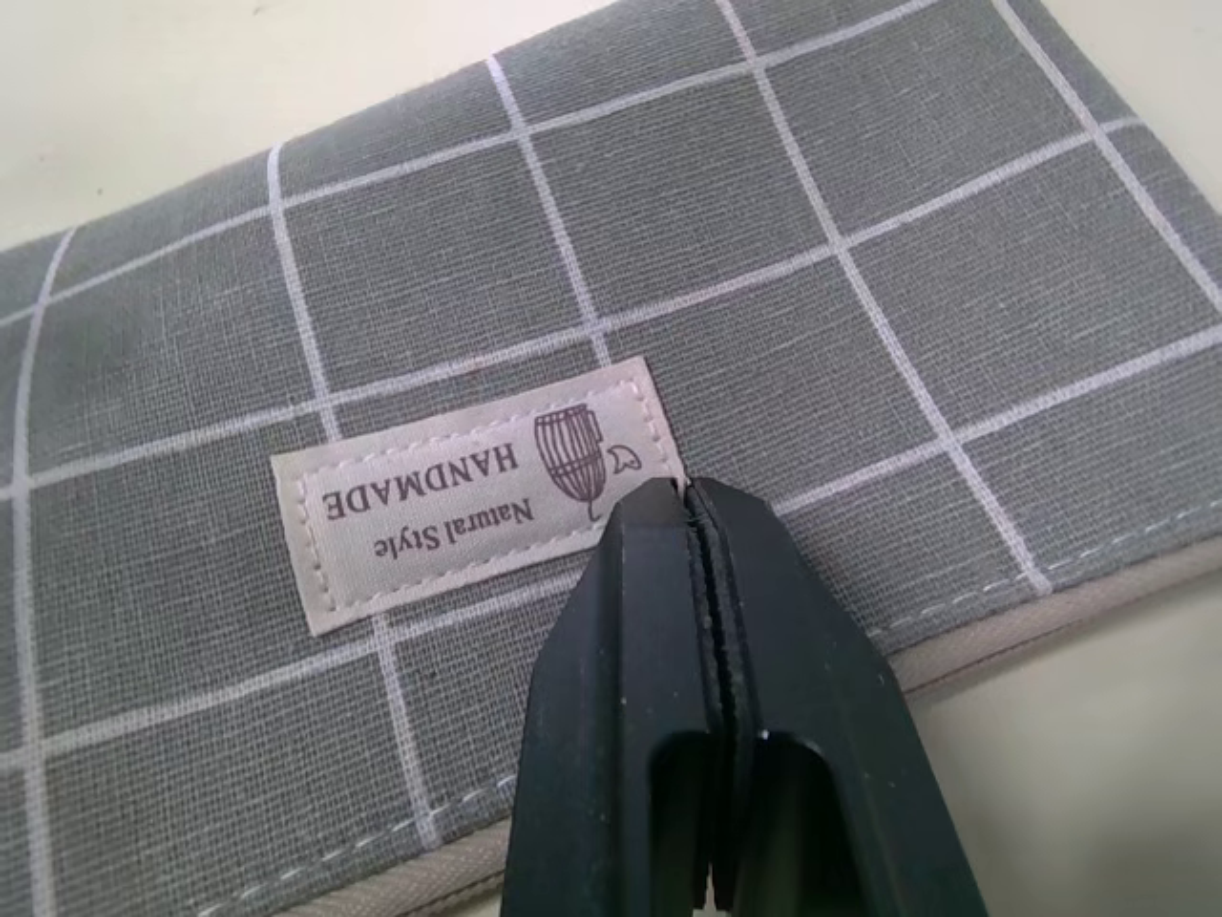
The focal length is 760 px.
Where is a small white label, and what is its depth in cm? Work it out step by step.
Position in the image: (474, 491)
Endpoints: (288, 547), (671, 433)
Apparent size = √((671 − 288)² + (547 − 433)²) = 400 px
Real size ≈ 5.5 cm
Distance from the camera = focal length × real size / apparent size = 760 × 5.5 / 400 = 10.4 cm
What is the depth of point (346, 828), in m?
0.088
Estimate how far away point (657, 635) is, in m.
0.066
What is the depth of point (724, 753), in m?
0.061
